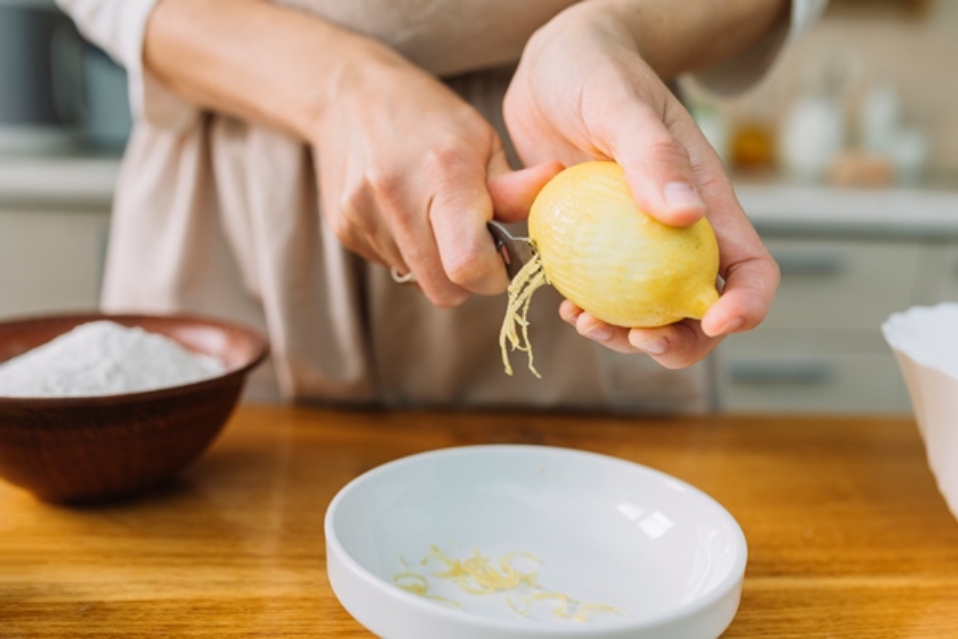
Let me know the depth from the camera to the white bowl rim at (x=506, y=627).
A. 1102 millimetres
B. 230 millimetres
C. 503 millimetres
C.
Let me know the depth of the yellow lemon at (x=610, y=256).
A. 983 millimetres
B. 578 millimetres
B.
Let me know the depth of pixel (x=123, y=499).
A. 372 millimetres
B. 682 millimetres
B.
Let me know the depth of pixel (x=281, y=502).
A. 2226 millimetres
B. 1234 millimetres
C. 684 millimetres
C.
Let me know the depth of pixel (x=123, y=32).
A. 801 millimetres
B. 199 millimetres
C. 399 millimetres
A.
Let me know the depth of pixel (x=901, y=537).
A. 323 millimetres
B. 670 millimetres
B.
